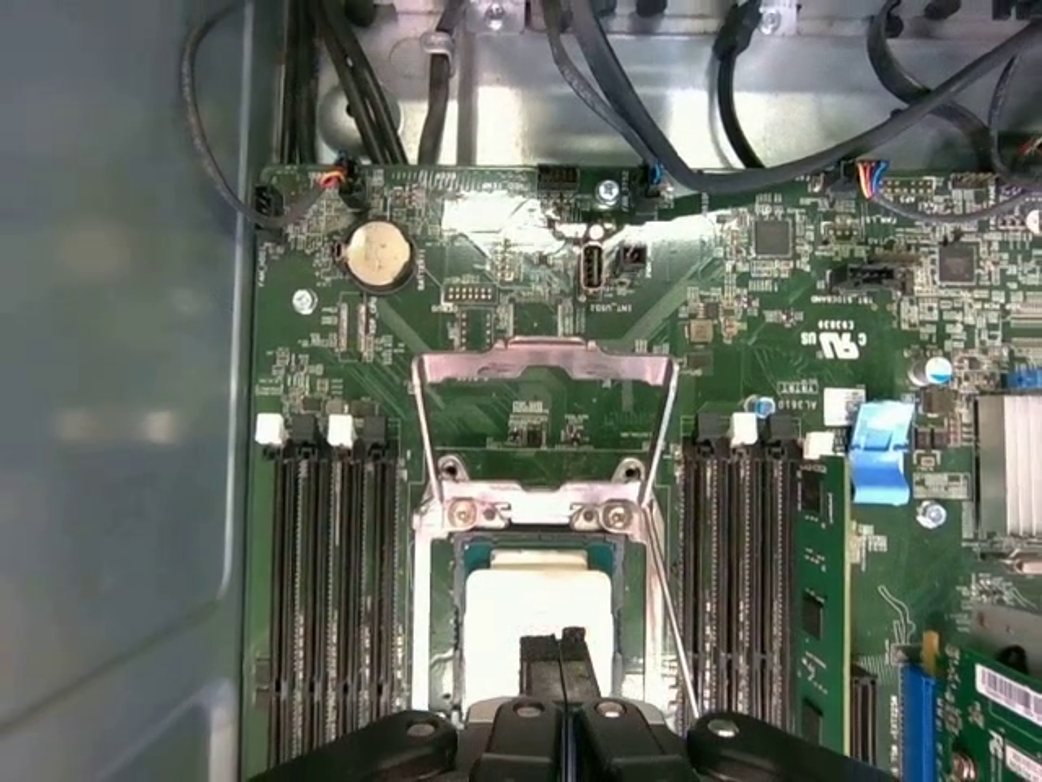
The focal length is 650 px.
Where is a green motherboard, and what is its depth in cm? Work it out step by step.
Position in the image: (494, 349)
Edge pixels: (251, 470), (980, 473)
Size in pixels = sqrt((980 - 251)^2 + (473 - 470)^2) = 729 px
Real size ≈ 22.5 cm
Depth = focal length * real size / size in pixels = 650 * 22.5 / 729 = 20.1 cm
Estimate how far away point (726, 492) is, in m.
0.19
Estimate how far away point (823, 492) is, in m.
0.17
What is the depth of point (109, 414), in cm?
13.6
